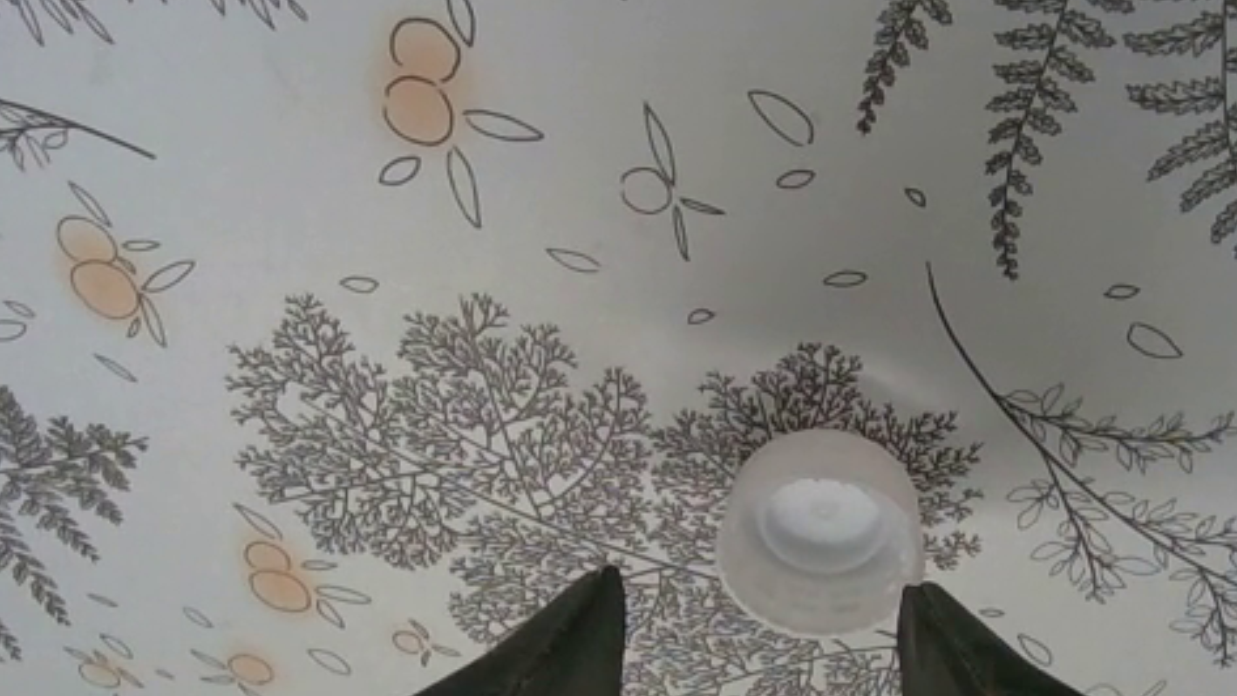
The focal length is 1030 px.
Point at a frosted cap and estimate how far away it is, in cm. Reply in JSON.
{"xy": [822, 535], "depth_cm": 16.2}
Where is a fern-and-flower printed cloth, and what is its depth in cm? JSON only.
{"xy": [409, 210], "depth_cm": 14.3}
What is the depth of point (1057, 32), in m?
0.12
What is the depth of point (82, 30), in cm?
13.4
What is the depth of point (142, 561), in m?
0.19
